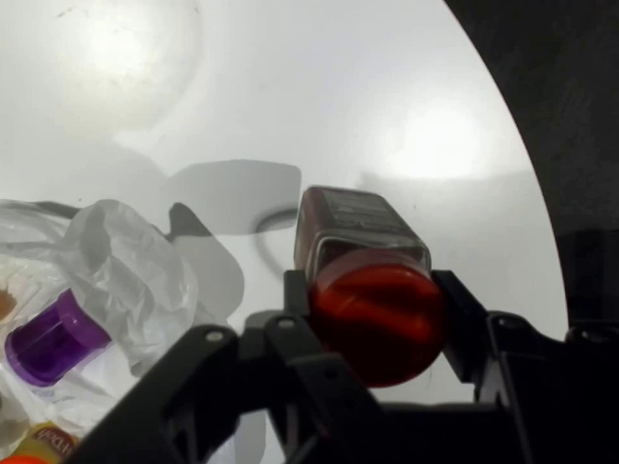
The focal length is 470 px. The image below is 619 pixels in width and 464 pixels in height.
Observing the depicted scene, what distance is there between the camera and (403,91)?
1.041 feet

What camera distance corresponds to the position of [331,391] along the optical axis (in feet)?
0.30

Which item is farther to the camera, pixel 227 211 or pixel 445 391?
pixel 445 391

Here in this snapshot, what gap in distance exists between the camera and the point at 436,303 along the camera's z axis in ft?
0.48

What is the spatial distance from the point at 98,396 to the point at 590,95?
1.32 metres

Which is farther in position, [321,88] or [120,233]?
[321,88]

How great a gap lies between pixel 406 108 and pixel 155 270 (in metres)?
0.19

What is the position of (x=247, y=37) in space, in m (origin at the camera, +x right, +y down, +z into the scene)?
(-0.039, -0.124, 0.301)

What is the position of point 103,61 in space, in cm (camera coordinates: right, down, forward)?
(-13.2, -10.9, 29.7)

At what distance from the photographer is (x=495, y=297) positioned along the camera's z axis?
361 mm

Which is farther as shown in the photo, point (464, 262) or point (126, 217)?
point (464, 262)

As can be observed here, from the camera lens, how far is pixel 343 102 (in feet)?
1.04

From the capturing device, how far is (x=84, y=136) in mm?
307

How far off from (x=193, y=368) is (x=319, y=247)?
76 mm

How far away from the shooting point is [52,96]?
299mm

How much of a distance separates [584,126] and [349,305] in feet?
4.38

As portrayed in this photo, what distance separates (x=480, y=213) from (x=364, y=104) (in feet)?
0.37

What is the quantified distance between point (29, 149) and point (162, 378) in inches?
10.67

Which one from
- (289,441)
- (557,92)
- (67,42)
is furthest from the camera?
(557,92)

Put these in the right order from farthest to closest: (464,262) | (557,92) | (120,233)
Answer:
(557,92) → (464,262) → (120,233)

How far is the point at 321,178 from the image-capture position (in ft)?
1.07

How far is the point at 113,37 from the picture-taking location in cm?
29.4

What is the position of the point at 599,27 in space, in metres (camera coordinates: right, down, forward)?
(0.696, -0.493, 1.183)
